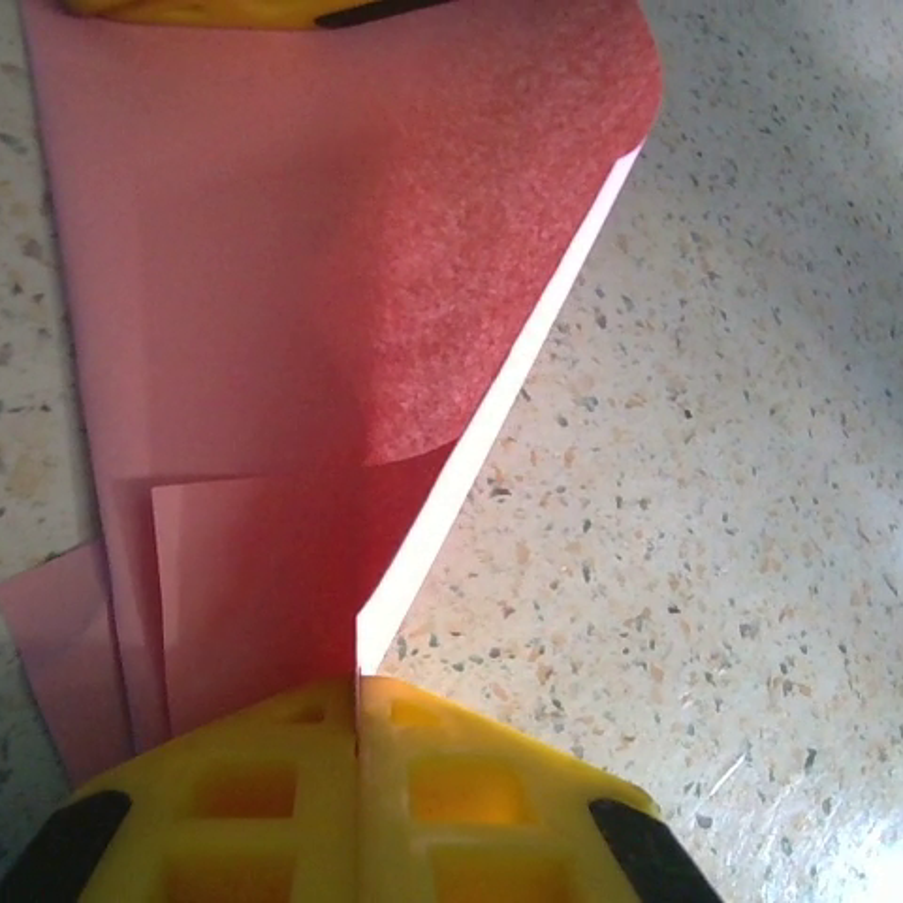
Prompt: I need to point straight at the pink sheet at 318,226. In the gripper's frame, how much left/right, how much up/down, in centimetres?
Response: Left: 0.7 centimetres, up: 5.2 centimetres.

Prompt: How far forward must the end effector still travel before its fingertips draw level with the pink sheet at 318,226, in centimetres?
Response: 5.2 centimetres.

